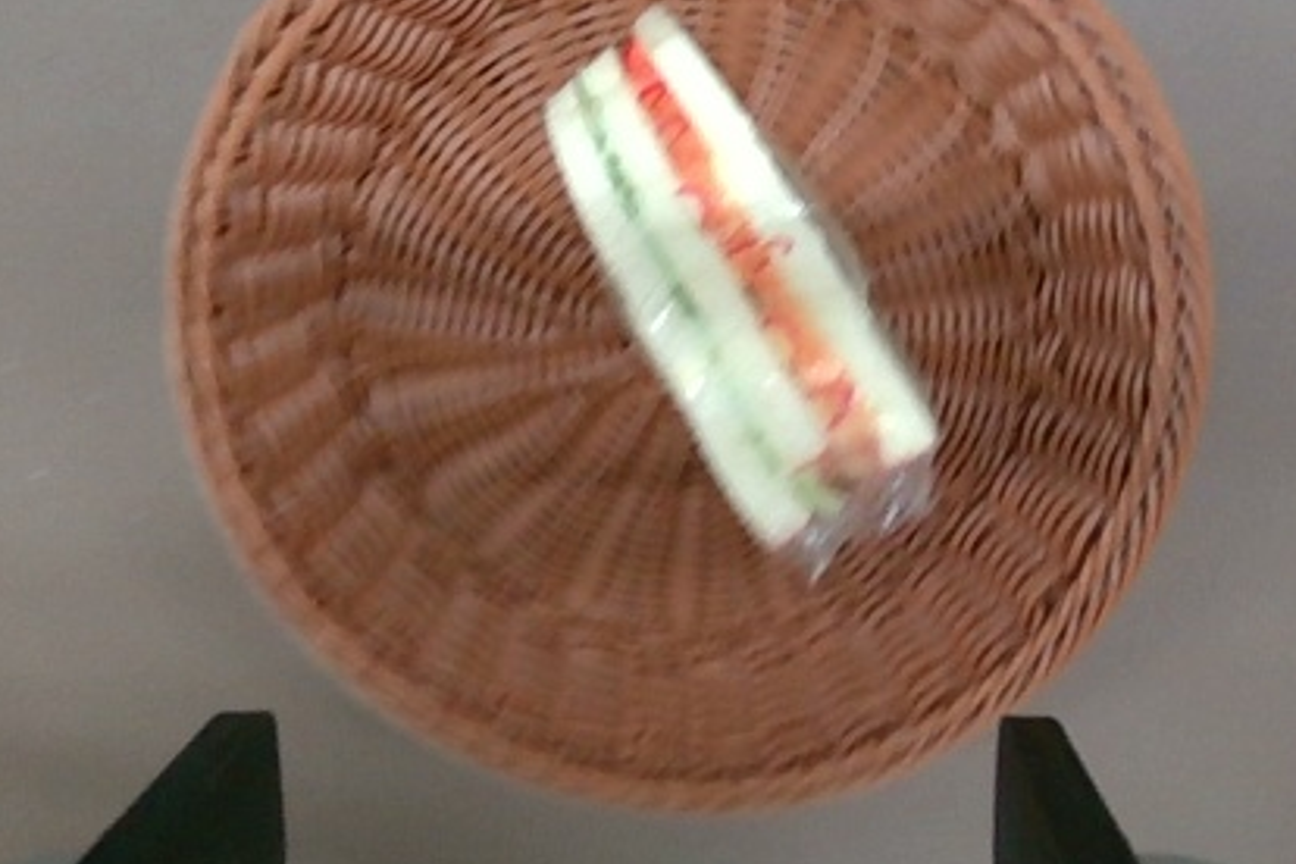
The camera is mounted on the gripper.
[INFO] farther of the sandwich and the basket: The basket
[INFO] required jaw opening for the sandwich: 5 cm
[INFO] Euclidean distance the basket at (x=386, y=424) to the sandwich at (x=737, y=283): 16 cm
